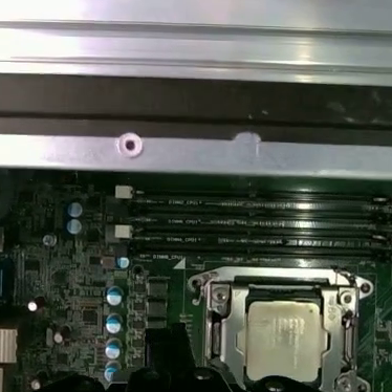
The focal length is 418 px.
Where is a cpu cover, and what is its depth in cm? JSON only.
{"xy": [220, 330], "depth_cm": 22.3}
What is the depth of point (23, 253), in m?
0.229
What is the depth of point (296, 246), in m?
0.228
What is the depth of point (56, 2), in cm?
25.4
